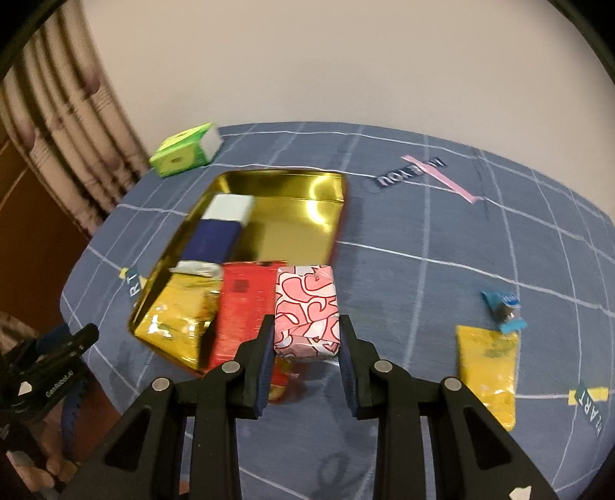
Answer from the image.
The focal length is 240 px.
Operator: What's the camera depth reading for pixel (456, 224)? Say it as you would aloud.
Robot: ten inches
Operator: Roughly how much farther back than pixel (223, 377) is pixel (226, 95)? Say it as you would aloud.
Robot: fifteen inches
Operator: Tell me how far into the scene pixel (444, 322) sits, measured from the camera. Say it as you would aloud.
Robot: seven inches
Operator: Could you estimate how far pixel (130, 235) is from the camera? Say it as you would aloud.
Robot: fourteen inches
